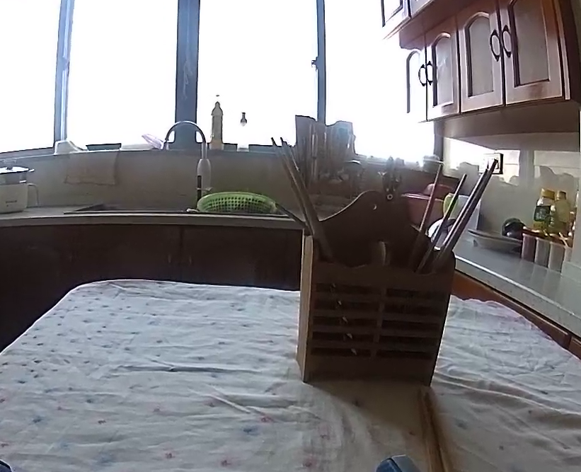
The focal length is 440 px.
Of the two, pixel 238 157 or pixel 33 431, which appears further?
pixel 238 157

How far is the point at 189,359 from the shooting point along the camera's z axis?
479 mm

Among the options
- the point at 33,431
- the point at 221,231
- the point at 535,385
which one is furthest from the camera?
the point at 221,231

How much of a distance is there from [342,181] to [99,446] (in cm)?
187.0

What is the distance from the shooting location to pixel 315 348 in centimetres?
46.3

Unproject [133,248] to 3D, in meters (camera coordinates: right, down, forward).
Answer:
(-0.566, 0.036, 1.520)

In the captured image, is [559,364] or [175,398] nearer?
[175,398]

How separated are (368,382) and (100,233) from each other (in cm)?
129.2

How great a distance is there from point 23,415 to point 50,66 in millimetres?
2344

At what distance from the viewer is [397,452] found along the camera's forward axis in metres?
0.339

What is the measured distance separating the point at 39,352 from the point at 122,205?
169.9cm

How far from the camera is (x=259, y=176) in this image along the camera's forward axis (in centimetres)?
208.3

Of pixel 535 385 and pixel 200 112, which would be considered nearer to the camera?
pixel 535 385

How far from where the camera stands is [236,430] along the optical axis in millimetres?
347

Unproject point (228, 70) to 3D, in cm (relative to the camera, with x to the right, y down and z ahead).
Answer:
(-26.9, -84.9, 210.0)

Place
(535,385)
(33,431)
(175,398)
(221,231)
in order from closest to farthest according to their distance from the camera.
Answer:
(33,431) < (175,398) < (535,385) < (221,231)

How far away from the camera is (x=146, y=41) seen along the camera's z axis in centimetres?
208.0

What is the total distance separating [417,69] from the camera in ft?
6.725

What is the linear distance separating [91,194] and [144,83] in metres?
0.648

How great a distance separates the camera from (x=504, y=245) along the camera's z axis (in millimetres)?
1508

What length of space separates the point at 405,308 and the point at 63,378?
37.7 centimetres

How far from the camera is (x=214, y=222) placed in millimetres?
1537

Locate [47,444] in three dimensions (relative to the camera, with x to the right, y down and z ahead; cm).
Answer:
(-19.1, 16.2, 27.9)
